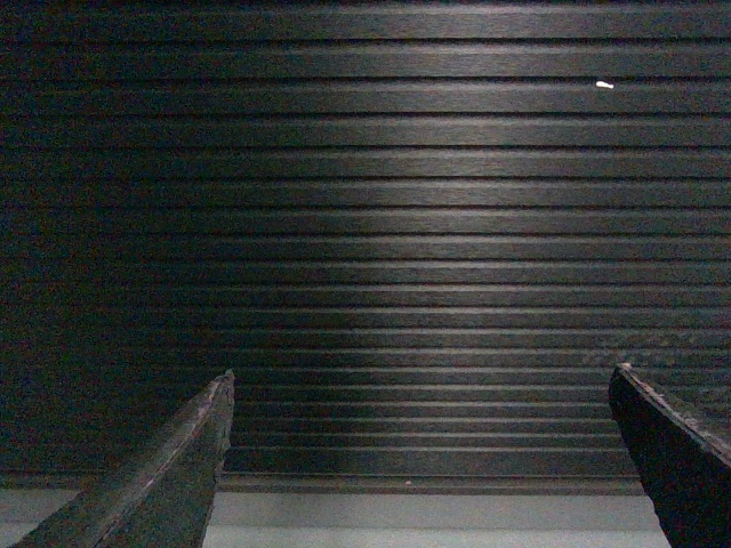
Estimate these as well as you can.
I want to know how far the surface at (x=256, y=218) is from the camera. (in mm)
353 mm or so.

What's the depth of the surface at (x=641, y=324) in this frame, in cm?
Looks like 39.8 cm.

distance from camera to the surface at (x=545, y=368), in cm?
About 42.9 cm from the camera.

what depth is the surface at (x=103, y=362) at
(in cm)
The surface at (x=103, y=362) sits about 41.7 cm away.

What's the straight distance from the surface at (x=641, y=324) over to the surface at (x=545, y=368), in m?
approx 0.090 m

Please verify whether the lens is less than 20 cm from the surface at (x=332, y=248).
Nope.

